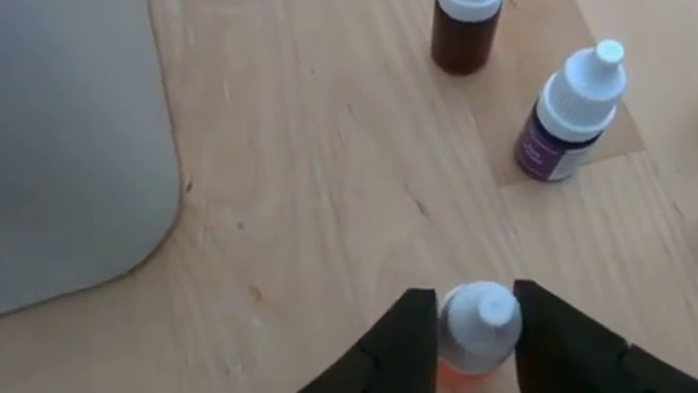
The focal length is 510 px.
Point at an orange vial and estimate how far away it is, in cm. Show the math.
Position in the image: (473, 340)
Edges: (480, 281), (480, 373)
Size in the image = 373 - 281 = 92 px
True size ≈ 1.7 cm
Distance = focal length * true size / size in the image = 510 * 1.7 / 92 = 9.4 cm
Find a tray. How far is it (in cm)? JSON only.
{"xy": [32, 165], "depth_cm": 8.7}
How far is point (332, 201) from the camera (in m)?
0.14
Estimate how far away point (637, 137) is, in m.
0.15
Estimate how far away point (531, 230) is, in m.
0.14
